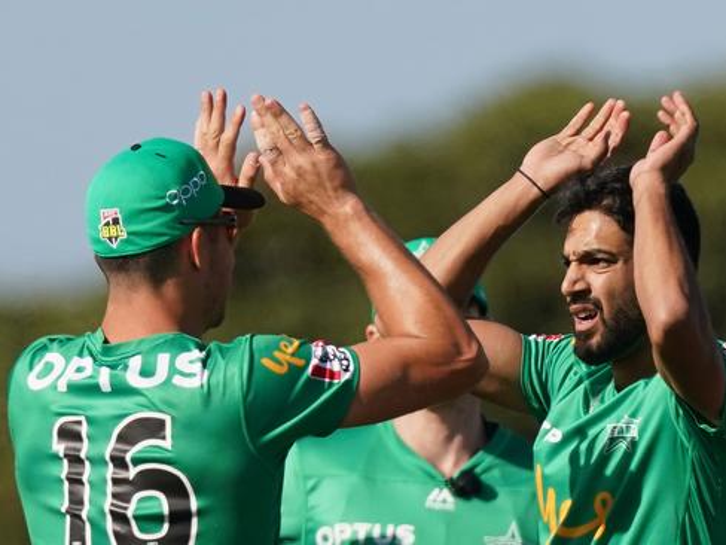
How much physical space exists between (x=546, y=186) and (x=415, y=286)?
2.83 metres

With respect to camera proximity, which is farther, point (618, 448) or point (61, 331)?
point (61, 331)

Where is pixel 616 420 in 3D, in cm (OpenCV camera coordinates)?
(89, 52, 1455)

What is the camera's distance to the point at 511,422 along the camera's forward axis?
32177 mm

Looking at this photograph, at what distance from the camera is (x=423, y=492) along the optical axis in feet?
57.0

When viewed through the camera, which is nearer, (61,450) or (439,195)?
(61,450)

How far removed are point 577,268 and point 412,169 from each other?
837 inches

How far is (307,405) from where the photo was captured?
12.0 meters

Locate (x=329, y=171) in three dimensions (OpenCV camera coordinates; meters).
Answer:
(-0.10, -0.30, 12.41)

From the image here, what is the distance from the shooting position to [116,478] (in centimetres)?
1193

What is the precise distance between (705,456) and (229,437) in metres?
2.52

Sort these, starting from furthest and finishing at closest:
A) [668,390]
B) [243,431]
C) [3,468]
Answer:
[3,468], [668,390], [243,431]

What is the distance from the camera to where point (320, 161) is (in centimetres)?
1242

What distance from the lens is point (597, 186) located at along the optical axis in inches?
601

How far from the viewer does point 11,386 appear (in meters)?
12.6

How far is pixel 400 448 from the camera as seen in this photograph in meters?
17.7

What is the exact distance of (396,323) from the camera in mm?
12070

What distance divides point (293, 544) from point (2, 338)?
15.8m

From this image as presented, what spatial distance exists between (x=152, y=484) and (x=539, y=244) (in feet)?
73.5

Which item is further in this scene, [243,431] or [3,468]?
[3,468]

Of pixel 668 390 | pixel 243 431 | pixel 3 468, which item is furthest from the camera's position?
pixel 3 468

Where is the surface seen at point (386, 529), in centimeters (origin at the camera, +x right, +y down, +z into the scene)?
(9, 105, 1711)

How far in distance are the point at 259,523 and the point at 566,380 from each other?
3.76 meters
